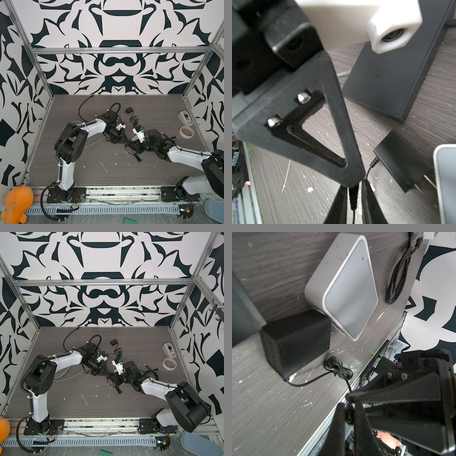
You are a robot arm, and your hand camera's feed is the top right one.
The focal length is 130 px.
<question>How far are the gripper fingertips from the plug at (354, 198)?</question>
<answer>approx. 0.008 meters</answer>
